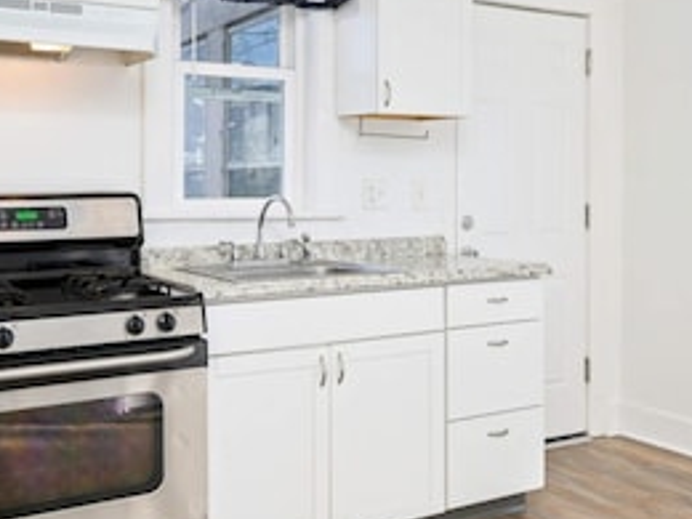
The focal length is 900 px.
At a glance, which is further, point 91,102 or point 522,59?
point 522,59

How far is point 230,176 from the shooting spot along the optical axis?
343 centimetres

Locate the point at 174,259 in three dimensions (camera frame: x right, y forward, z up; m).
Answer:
(-0.62, 3.22, 0.00)

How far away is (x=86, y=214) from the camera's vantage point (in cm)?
290

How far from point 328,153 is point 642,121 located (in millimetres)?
1694

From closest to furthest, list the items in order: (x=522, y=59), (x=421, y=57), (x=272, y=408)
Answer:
(x=272, y=408) → (x=421, y=57) → (x=522, y=59)

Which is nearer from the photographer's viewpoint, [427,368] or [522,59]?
[427,368]

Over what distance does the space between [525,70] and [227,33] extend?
1.48 m

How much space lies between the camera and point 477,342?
3.27 m

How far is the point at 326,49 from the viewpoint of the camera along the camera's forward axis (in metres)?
3.56

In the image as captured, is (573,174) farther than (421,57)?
Yes

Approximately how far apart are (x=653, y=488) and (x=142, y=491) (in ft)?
7.40

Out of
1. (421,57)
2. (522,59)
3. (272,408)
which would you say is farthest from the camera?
(522,59)

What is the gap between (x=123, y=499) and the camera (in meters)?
2.44

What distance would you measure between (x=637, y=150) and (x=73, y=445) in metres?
3.13

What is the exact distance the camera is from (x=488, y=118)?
4.07 m

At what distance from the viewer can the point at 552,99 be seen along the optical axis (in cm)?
427

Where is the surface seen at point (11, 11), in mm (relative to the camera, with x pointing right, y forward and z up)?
(-982, 2561, 727)

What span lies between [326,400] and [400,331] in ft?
1.19

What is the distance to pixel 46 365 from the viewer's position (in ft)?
7.47

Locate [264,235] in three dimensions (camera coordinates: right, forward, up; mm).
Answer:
(-318, 3463, 95)

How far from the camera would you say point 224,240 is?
335 centimetres

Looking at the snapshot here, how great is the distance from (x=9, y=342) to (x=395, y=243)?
191cm
